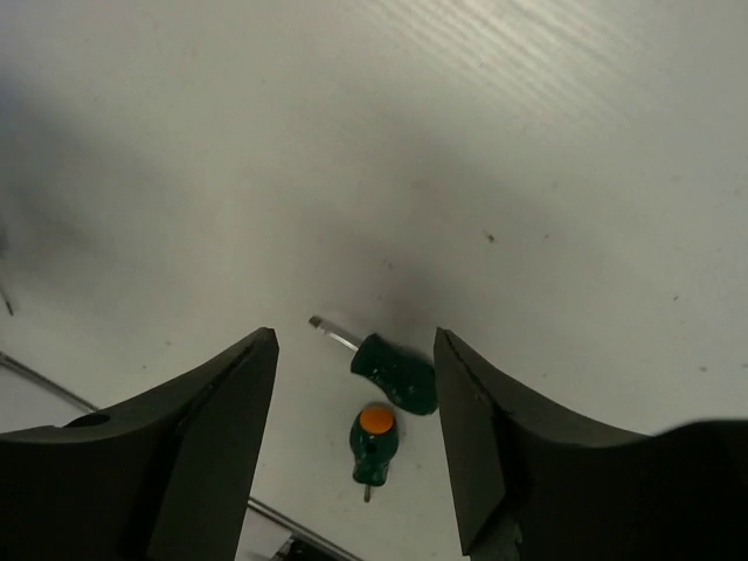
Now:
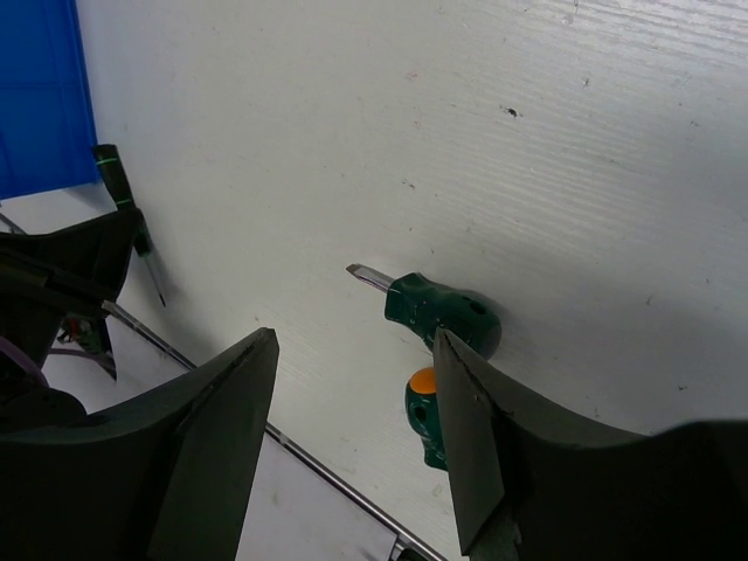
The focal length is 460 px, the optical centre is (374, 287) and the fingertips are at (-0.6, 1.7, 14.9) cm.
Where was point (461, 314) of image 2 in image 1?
[419, 376]
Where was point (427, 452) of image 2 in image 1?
[357, 471]
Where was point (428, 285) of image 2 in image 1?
[390, 347]
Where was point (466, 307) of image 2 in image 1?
[425, 371]
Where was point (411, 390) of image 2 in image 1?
[360, 428]
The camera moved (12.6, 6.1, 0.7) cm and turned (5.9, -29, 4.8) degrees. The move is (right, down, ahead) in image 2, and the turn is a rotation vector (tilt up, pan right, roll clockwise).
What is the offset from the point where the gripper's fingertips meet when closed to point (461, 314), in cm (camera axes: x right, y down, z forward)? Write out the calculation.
Match in image 1: (419, 376)
Lens distortion: small
Without the rotation = (419, 376) rotated by (-5.9, 29, -4.8) degrees = (710, 436)
Disparity in x = 710 - 461 = 249 px
Pixels from centre = 710 - 374 = 336 px
Depth = (focal length · move right - pixels from centre · move ahead) / disparity = (460 · 12.6 - 336 · 0.7) / 249 = (5796 - 235.2) / 249 = 5560.8 / 249 = 22.3 cm
Right of the camera = (x - centre x) · depth / focal length = (461 - 374) · 22.3 / 460 = 4.2 cm
Down from the camera = (y - centre y) · depth / focal length = (314 - 287) · 22.3 / 460 = 1.3 cm
Offset = (right, down, depth) - fingertips = (4.2, 1.3, 22.3) - (-0.6, 1.7, 14.9) = (4.8, -0.4, 7.4) cm
Between the fingers? no
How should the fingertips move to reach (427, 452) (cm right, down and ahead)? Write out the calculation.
Match in image 1: (357, 471)
Lens distortion: small
Without the rotation = (357, 471) rotated by (-5.9, 29, -4.8) degrees = (635, 549)
Disparity in x = 635 - 427 = 208 px
Pixels from centre = 635 - 374 = 261 px
Depth = (focal length · move right - pixels from centre · move ahead) / disparity = (460 · 12.6 - 261 · 0.7) / 208 = (5796 - 182.7) / 208 = 5613.3 / 208 = 27.0 cm
Right of the camera = (x - centre x) · depth / focal length = (427 - 374) · 27.0 / 460 = 3.1 cm
Down from the camera = (y - centre y) · depth / focal length = (452 - 287) · 27.0 / 460 = 9.7 cm
Offset = (right, down, depth) - fingertips = (3.1, 9.7, 27.0) - (-0.6, 1.7, 14.9) = (3.7, 8.0, 12.1) cm
Between the fingers? no
